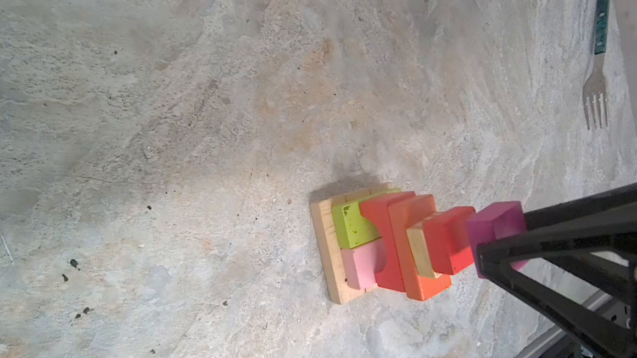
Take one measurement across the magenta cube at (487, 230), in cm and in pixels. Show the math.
True span: about 3.2 cm
Edge pixels: (469, 243), (521, 207)
Span in pixels = sqrt((521 - 469)^2 + (243 - 207)^2) = 63 px
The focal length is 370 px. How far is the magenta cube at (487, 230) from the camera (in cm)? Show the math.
Distance from the camera = focal length * true span / span in pixels = 370 * 3.2 / 63 = 18.8 cm
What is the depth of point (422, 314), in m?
0.34
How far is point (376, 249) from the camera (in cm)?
27.4
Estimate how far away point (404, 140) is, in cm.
33.8
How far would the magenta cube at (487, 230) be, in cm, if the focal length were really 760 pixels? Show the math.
Distance from the camera = focal length * true span / span in pixels = 760 * 3.2 / 63 = 38.6 cm
